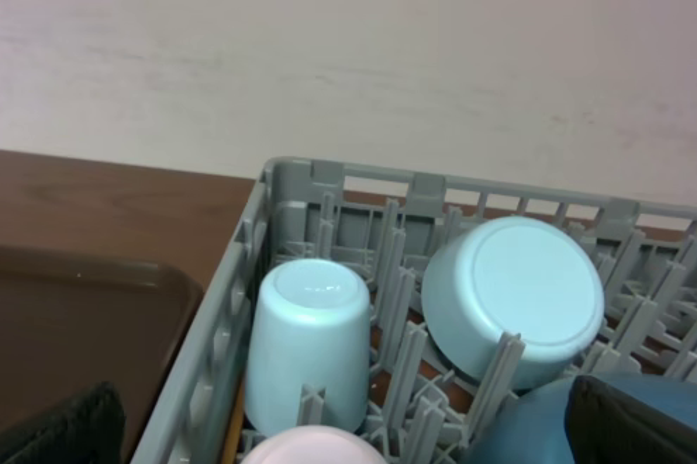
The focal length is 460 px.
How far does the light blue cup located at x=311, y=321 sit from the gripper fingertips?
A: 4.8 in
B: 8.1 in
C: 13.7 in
A: 4.8 in
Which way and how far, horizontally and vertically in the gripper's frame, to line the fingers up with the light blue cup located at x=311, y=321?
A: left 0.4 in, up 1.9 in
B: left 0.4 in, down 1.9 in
B: left 0.4 in, down 1.9 in
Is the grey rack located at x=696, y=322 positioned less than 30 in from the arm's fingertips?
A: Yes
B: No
A: Yes
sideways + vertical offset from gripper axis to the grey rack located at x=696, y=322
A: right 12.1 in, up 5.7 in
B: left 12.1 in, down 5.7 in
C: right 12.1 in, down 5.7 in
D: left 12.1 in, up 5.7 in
C: right 12.1 in, down 5.7 in
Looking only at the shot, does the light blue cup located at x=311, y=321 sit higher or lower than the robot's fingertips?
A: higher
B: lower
A: higher
